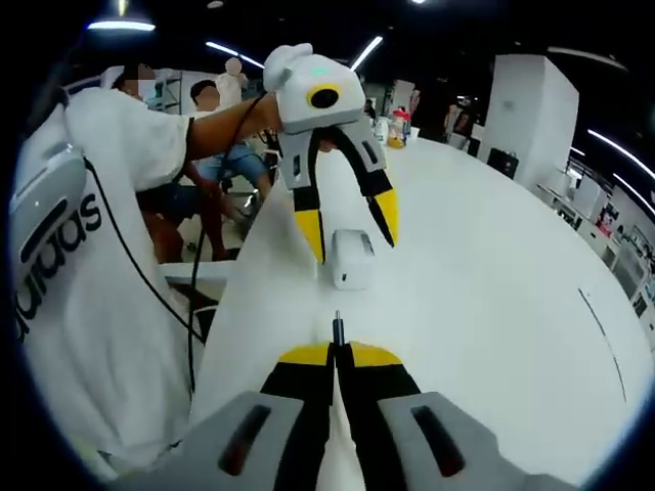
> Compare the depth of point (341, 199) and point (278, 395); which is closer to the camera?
Point (278, 395)
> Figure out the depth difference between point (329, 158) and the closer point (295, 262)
35.2 cm
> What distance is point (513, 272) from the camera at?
24.5 cm
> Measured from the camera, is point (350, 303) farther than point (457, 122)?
No
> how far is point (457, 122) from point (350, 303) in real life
404.2 cm
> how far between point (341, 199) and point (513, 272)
30.0 cm
